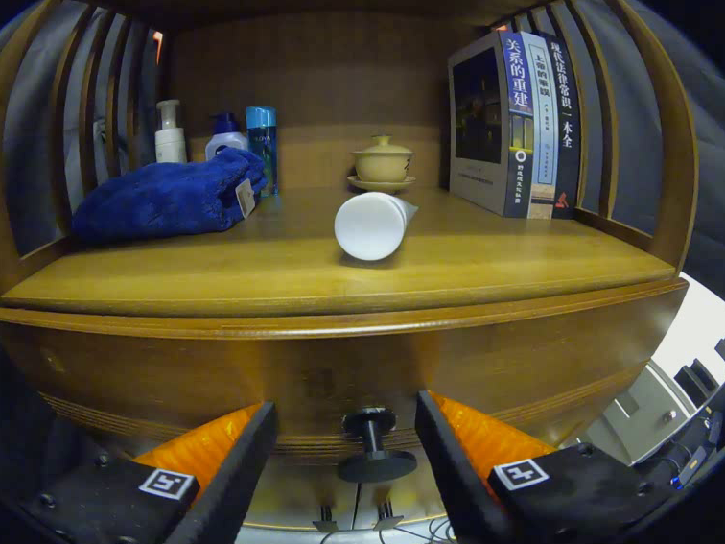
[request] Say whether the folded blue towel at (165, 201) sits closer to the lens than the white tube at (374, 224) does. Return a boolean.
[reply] False
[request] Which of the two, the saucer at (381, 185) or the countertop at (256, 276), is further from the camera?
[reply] The saucer.
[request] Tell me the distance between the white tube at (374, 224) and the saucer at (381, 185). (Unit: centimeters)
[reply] 24.1 cm.
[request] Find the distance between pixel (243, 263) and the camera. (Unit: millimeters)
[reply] 170 mm.
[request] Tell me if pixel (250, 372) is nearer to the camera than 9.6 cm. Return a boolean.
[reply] False
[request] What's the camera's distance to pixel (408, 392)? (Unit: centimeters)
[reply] 14.1 cm.
